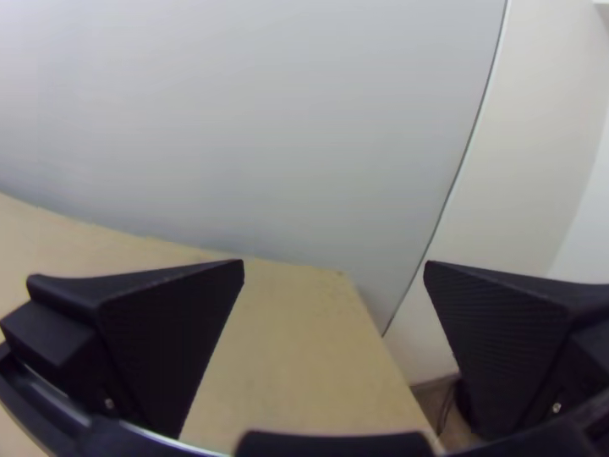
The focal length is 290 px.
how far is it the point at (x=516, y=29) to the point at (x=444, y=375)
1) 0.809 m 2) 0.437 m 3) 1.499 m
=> 3
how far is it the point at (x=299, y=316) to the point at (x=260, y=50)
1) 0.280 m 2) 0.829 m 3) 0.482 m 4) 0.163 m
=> 3
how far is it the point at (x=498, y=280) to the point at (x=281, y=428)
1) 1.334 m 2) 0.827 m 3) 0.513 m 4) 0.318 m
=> 4
